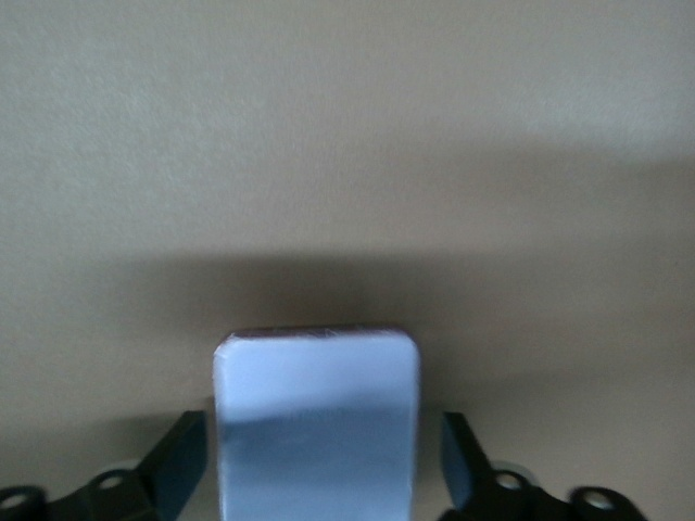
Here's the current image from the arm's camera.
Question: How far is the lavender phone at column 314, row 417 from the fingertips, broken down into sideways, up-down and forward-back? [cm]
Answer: 0.2 cm left, then 1.4 cm up, then 2.5 cm back.

